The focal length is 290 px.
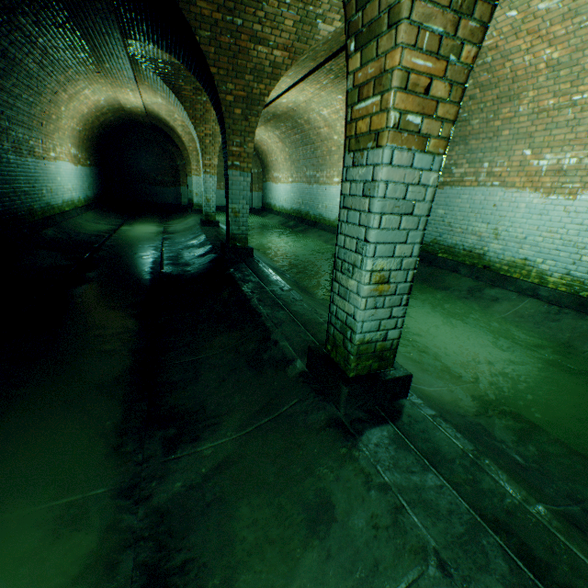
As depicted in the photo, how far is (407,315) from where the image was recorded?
212 inches

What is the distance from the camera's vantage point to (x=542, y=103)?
16.1 ft

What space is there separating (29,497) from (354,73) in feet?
11.3

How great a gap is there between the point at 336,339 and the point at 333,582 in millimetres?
1404

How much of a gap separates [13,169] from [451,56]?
372 inches

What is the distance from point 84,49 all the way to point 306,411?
385 inches

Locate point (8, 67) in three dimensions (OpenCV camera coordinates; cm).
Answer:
(-594, -472, 612)

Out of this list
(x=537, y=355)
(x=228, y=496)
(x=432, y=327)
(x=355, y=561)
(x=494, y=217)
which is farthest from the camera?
(x=494, y=217)

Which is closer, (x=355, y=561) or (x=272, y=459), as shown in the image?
(x=355, y=561)

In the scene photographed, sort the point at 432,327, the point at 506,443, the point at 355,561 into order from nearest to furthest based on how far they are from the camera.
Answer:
the point at 355,561 < the point at 506,443 < the point at 432,327

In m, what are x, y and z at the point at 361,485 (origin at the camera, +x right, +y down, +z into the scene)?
(0.39, 1.10, 1.69)

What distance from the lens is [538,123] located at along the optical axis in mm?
5090

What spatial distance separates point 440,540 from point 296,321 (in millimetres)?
2495

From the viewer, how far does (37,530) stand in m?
1.75

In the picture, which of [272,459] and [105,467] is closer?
[272,459]

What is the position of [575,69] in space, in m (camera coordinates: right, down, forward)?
(4.17, -3.32, 4.35)

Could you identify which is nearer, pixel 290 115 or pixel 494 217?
pixel 494 217

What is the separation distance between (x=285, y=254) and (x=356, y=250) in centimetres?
779

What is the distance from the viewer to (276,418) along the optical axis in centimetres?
232

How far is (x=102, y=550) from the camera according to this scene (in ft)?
5.50

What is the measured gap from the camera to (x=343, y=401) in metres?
2.13

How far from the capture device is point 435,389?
3.03m

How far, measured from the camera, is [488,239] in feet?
20.4
